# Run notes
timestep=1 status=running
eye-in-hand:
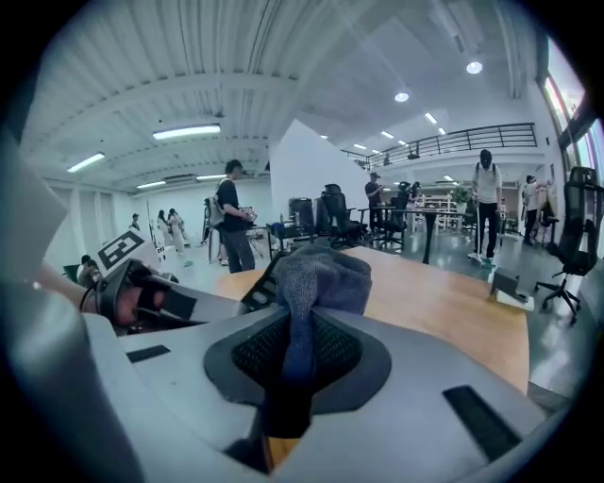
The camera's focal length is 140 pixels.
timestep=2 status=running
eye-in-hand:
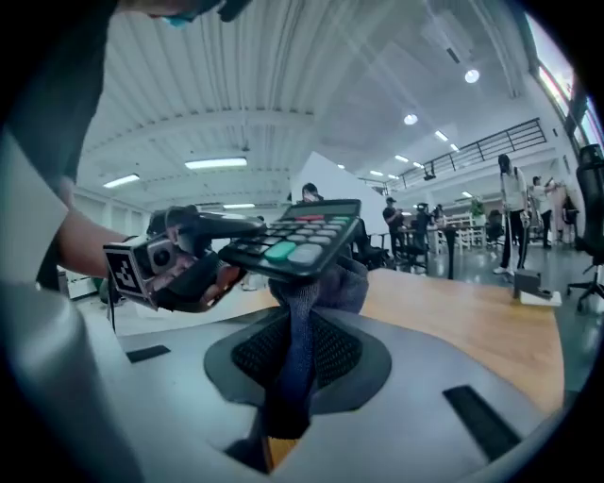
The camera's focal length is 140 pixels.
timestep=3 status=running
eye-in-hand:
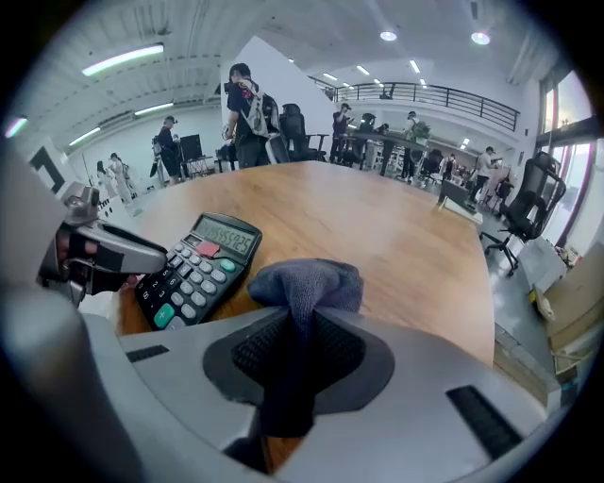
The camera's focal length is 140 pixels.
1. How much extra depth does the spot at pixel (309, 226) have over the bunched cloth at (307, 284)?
0.14 m, approximately.
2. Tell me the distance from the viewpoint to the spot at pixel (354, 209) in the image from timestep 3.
Approximately 0.31 m.
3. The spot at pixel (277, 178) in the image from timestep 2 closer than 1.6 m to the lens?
No
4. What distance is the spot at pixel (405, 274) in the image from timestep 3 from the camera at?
The camera is 0.16 m from the spot at pixel (405, 274) in the image from timestep 3.
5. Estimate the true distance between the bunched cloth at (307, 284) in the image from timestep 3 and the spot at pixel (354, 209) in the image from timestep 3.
The distance is about 0.26 m.
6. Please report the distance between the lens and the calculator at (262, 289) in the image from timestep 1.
Maybe 0.15 m.
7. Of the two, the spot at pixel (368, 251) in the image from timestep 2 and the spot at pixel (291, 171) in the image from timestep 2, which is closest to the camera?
Going with the spot at pixel (368, 251) in the image from timestep 2.
